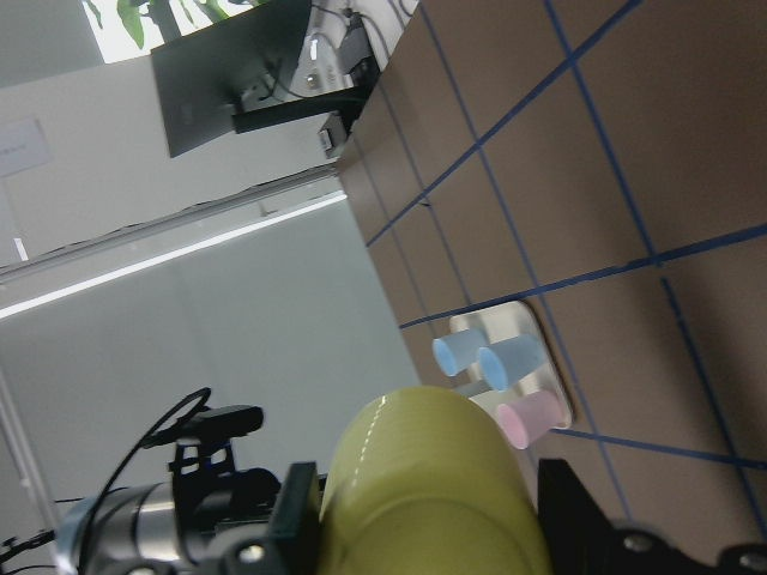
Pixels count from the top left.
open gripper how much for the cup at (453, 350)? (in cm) 6.4 cm
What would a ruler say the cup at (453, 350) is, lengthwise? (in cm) 10.3 cm.
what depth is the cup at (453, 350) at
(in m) Roughly 1.022 m from the viewpoint.
